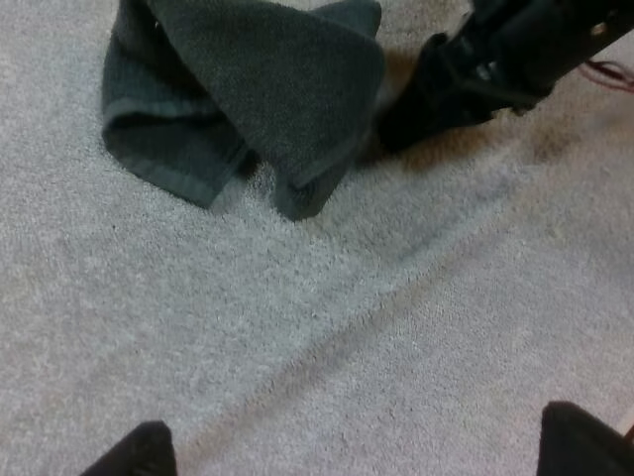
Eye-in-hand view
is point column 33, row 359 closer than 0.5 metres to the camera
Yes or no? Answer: Yes
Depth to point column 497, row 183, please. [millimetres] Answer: 382
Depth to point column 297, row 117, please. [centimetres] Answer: 29.2
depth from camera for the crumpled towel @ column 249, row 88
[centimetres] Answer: 28.4
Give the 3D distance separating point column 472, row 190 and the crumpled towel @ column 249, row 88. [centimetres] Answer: 16.1
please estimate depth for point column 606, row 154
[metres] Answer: 0.409
